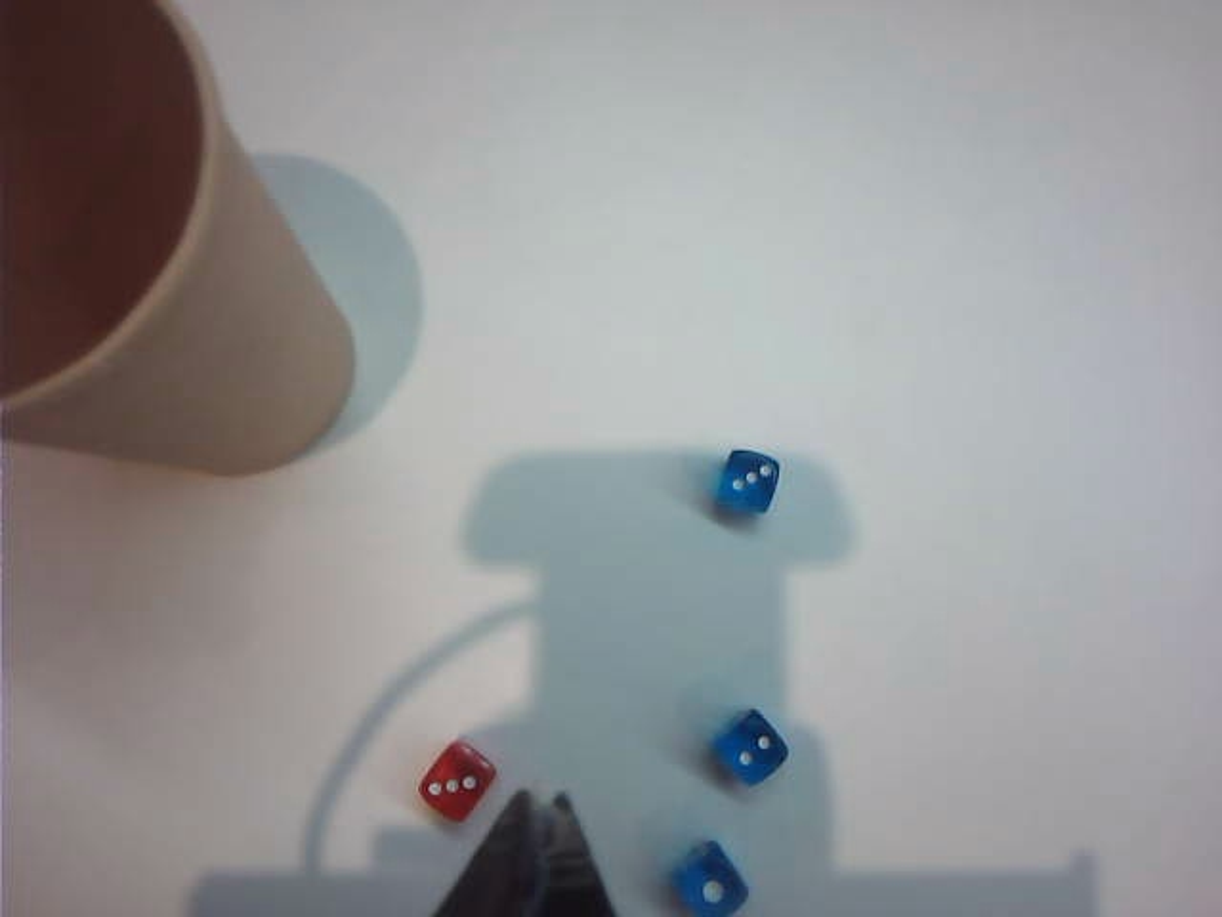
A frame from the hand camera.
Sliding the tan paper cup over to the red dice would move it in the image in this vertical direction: down.
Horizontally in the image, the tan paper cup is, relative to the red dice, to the left.
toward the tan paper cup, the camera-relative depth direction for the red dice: closer
